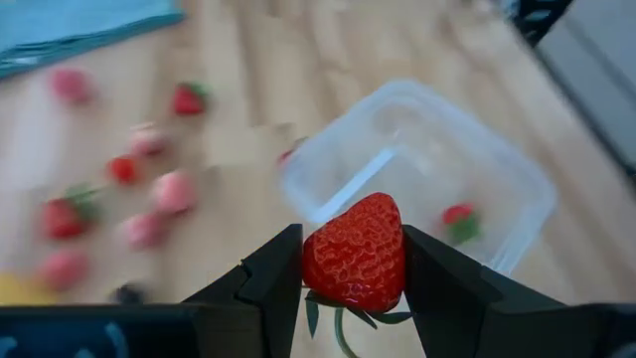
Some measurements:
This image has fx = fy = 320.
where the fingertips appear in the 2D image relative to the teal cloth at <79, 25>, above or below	below
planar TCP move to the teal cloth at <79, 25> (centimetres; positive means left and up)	(28.7, 10.0)
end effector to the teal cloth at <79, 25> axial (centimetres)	30.6
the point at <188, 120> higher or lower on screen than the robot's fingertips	higher
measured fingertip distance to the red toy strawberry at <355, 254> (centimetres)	1.9
